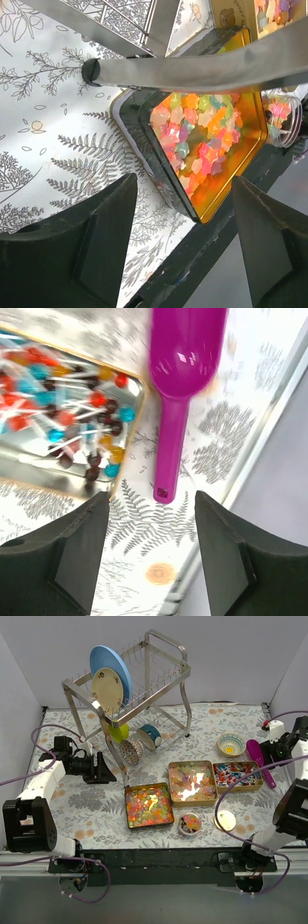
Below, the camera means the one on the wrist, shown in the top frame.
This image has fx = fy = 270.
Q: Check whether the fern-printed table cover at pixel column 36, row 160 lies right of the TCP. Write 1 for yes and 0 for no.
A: 0
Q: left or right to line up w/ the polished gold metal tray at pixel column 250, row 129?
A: Going by the photo, right.
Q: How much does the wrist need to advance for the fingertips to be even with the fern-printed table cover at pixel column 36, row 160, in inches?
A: Something like 1.7 in.
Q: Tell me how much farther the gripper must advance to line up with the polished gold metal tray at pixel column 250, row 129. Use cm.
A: Roughly 19.3 cm ahead of the tips.
